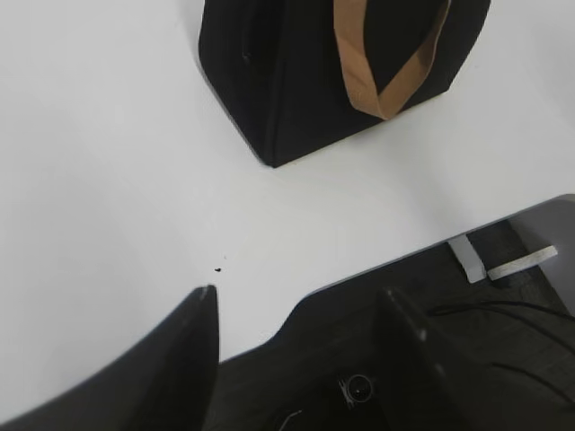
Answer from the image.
> From where this photo was taken, how far away is point [533, 87]? Use a full sentence.
Point [533, 87] sits 21.1 inches from the camera.
> Please determine whether point [159, 122] is closer to the camera than point [189, 361]. (Y/N)
N
> So how far is point [159, 122] from point [189, 361]? Use a full sentence.
The vector from point [159, 122] to point [189, 361] has a length of 15.0 inches.
> Does point [118, 224] fall at a range of less than 10 inches from the camera? (Y/N)
N
> How far off is point [123, 170] from whoever took this picture? Use a full sentence.
The distance between the lens and point [123, 170] is 16.1 inches.
